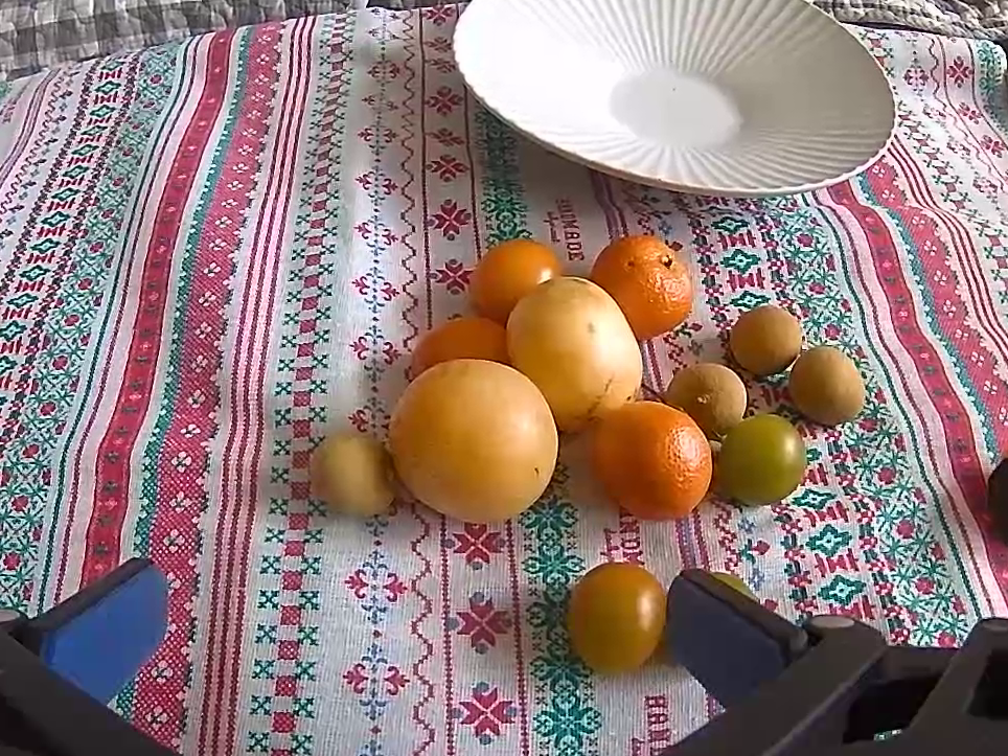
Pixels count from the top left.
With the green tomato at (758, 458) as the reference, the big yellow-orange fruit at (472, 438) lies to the left in the picture.
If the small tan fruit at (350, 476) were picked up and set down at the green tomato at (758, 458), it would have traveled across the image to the right.
